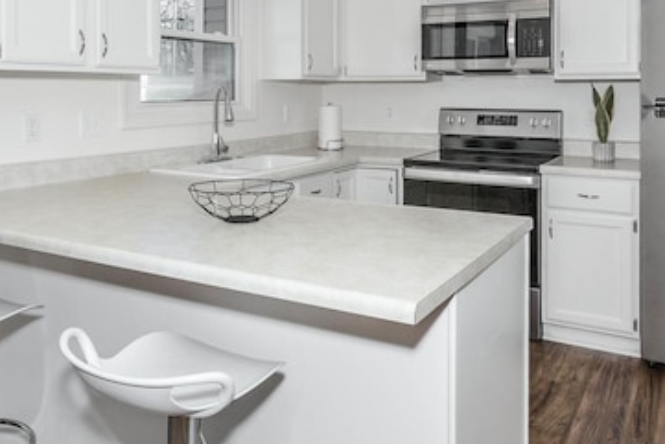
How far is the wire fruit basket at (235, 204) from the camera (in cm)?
218.0
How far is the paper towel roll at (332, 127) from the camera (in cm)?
470.3
